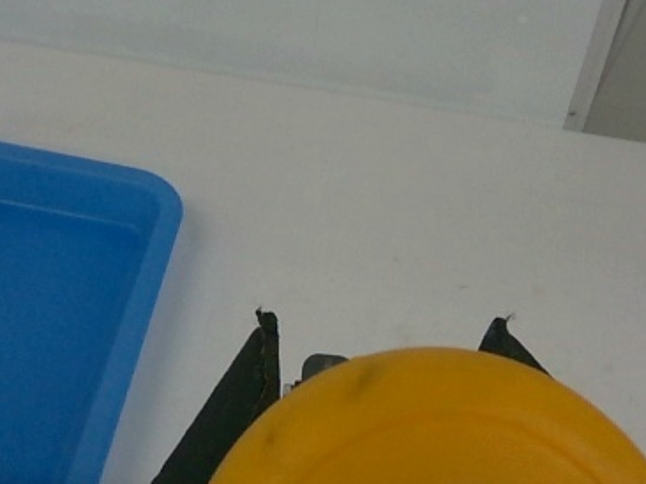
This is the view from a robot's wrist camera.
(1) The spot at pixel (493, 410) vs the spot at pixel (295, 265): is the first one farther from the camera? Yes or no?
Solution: No.
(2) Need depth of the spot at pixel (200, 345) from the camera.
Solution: 38.8 centimetres.
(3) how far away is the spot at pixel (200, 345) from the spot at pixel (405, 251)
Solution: 15.8 centimetres.
